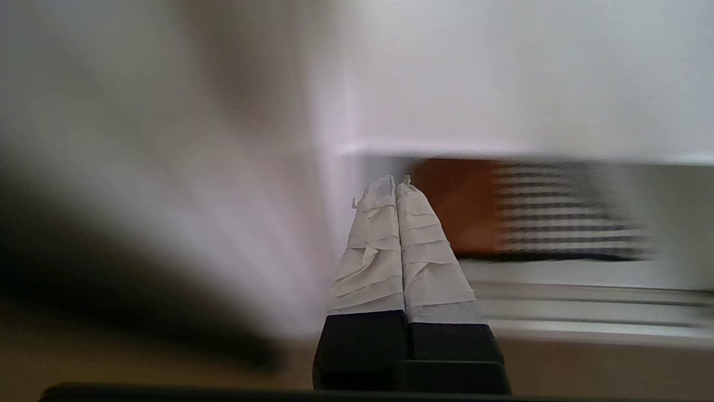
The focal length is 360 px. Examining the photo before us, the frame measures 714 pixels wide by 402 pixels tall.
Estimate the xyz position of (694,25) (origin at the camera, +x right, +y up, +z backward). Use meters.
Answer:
(0.378, 0.202, -0.404)

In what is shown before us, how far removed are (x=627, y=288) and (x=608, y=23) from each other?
22.27 inches

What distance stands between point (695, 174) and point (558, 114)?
718mm

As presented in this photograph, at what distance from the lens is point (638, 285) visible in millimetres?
733

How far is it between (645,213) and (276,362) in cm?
86.6

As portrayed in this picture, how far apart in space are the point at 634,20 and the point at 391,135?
1.068 feet

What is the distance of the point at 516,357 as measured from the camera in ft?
2.432

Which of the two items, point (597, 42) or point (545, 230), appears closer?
point (597, 42)

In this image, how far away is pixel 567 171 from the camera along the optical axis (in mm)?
697

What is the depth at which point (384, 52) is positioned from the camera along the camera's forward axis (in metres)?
0.392

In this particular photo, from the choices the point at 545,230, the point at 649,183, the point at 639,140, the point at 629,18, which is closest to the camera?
the point at 639,140

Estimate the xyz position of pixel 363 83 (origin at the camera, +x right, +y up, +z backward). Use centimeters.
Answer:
(0.6, 12.6, -37.3)

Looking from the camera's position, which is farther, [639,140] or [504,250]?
[504,250]

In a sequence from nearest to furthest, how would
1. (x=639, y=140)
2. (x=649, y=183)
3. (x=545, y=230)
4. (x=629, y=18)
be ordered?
(x=639, y=140) < (x=629, y=18) < (x=545, y=230) < (x=649, y=183)

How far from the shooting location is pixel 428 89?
370 millimetres

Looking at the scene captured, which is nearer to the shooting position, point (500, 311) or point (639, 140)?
point (639, 140)

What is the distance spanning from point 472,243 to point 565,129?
1.202 ft

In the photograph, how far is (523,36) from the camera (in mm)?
402

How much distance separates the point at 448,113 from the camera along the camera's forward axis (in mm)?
357

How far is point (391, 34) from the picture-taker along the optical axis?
404mm

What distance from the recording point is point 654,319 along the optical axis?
709mm

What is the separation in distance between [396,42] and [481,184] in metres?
0.394

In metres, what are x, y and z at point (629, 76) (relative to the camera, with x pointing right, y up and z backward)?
(0.285, 0.135, -0.376)
